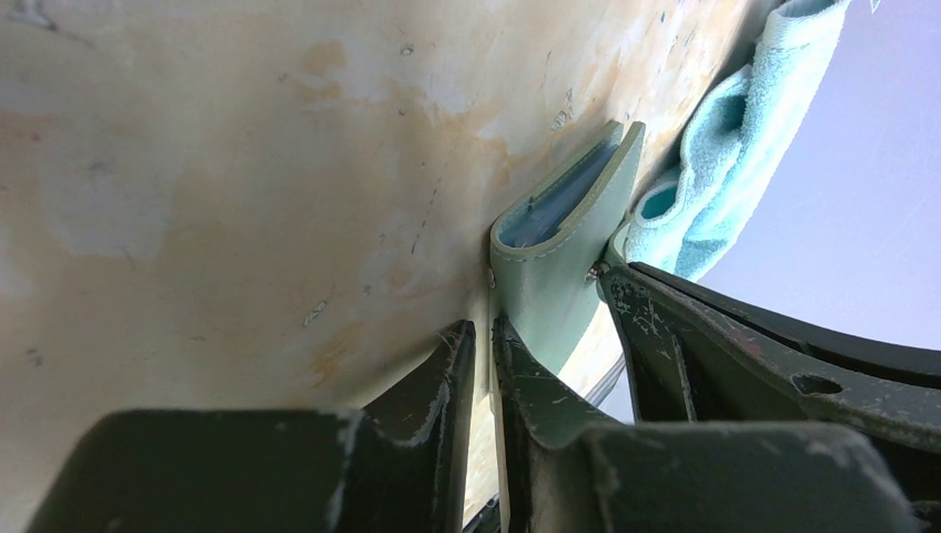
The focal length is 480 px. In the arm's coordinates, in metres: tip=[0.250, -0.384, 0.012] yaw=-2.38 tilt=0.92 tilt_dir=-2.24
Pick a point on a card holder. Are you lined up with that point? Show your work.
Card holder: at (550, 233)
Where the gripper would land if it went straight down: (467, 322)
Offset right in the picture ≈ 0.026 m
Offset up in the picture ≈ 0.025 m
Picture right, in the arm's axes = (cos(yaw), sin(yaw)) = (cos(-2.38), sin(-2.38)) = (-0.724, -0.690)
Picture up, in the arm's axes = (-sin(yaw), cos(yaw)) = (0.690, -0.724)
Move = offset right · picture right + offset up · picture up = 0.026 · (-0.724, -0.690) + 0.025 · (0.690, -0.724) = (-0.002, -0.036) m
Target = tip + move = (0.250, -0.384) + (-0.002, -0.036) = (0.248, -0.420) m
Length of the move = √((-0.002)² + (-0.036)²) = 0.036 m
Lined up (within 0.02 m)? 0.036 ≥ 0.02, so no
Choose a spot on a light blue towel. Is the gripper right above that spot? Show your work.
Light blue towel: at (677, 200)
Where the gripper would land if it went straight down: (467, 322)
Offset right in the picture ≈ 0.149 m
Offset up in the picture ≈ -0.028 m (measured in the arm's xy plane; from this camera angle, the point appears above the landing spot)
Picture right, in the arm's axes = (cos(yaw), sin(yaw)) = (cos(-2.38), sin(-2.38)) = (-0.724, -0.690)
Picture up, in the arm's axes = (-sin(yaw), cos(yaw)) = (0.690, -0.724)
Move = offset right · picture right + offset up · picture up = 0.149 · (-0.724, -0.690) + (-0.028) · (0.690, -0.724) = (-0.127, -0.083) m
Target = tip + move = (0.250, -0.384) + (-0.127, -0.083) = (0.123, -0.467) m
Length of the move = √((-0.127)² + (-0.083)²) = 0.152 m
Lined up (within 0.02 m)? 0.152 ≥ 0.02, so no
